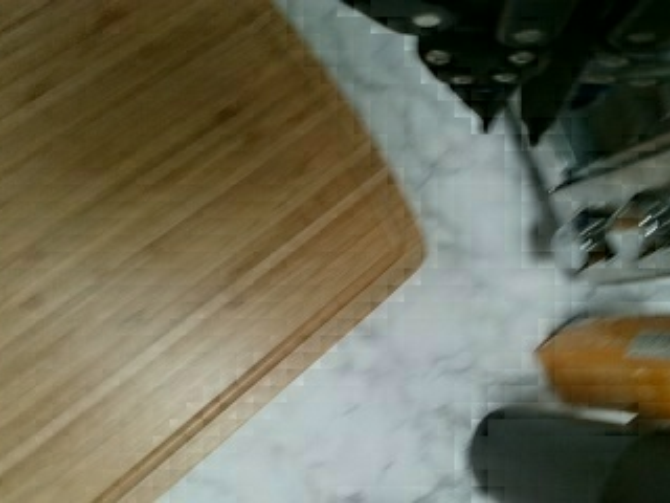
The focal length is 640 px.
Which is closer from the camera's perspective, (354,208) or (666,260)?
(666,260)

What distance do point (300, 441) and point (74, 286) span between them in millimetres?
183

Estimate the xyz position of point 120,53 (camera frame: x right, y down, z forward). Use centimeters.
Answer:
(-14.2, -13.1, 44.2)

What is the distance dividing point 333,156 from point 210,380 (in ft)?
0.583

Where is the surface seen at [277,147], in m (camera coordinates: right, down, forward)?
(-0.040, -0.073, 0.461)

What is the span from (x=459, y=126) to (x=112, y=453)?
13.28 inches

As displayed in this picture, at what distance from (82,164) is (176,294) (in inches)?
4.02

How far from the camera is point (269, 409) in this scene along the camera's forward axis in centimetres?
46.0

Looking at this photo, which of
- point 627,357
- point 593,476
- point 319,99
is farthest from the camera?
point 319,99

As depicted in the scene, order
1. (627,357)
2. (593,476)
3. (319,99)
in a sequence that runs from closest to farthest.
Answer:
1. (593,476)
2. (627,357)
3. (319,99)

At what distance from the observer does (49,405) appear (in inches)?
16.37

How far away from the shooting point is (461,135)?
1.649 ft

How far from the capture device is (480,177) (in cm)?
50.4

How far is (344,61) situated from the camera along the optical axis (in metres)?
0.486

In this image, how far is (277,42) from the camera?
466 mm

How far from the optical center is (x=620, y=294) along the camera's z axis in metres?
0.528

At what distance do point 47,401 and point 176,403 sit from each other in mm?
76

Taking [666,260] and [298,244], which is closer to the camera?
[666,260]

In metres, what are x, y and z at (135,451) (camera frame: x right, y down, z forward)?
(-0.127, 0.127, 0.426)

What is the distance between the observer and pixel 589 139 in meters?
0.449

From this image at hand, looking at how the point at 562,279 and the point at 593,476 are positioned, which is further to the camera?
the point at 562,279

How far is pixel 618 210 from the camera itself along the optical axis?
415mm

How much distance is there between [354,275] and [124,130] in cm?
18.3
